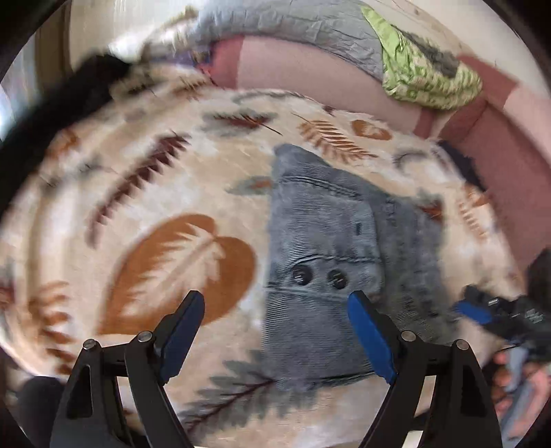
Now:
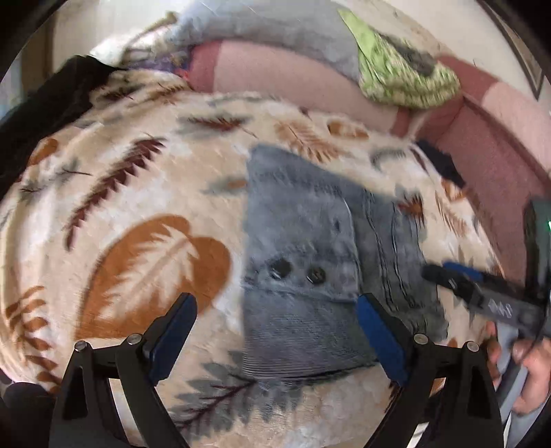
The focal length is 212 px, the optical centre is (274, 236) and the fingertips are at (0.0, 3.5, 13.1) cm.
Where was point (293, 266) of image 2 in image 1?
[314, 269]
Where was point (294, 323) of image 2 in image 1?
[314, 326]
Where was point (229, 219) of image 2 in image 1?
[255, 220]
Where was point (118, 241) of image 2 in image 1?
[144, 239]
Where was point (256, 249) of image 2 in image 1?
[278, 252]
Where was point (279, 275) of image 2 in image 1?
[300, 278]
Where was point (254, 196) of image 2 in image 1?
[279, 198]
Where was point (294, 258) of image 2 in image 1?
[316, 261]
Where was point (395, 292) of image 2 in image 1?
[414, 298]
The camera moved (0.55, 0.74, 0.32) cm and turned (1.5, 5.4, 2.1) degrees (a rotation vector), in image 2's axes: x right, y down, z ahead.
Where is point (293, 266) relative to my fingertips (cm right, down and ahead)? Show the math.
Match in image 1: (314, 269)
Lens distortion: small
With the camera's turn undone = (314, 269) rotated by (-1.5, -5.4, -2.1) degrees = (295, 273)
Disparity in y = 273 - 266 = 7 px, too small to triangulate
Depth ≈ 13.9 cm
Right of the camera = (x - centre x) × depth / focal length = (293 - 274) × 13.9 / 212 = 1.2 cm
Down from the camera = (y - centre y) × depth / focal length = (266 - 236) × 13.9 / 212 = 2.0 cm
Offset = (right, down, depth) - fingertips = (1.2, 2.0, 13.9) - (0.0, 3.5, 13.1) = (1.2, -1.5, 0.8) cm
Would the fingertips close on that exact spot? maybe
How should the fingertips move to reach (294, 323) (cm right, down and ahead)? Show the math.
Match in image 1: (314, 326)
Lens distortion: small
With the camera's turn undone = (314, 326) rotated by (-1.5, -5.4, -2.1) degrees = (297, 330)
Disparity in y = 330 - 323 = 7 px, too small to triangulate
Depth ≈ 12.2 cm
Right of the camera ≈ 1.2 cm
Down from the camera ≈ 5.3 cm
Offset = (right, down, depth) - fingertips = (1.2, 5.3, 12.2) - (0.0, 3.5, 13.1) = (1.2, 1.8, -0.9) cm
Would the fingertips close on that exact spot? maybe
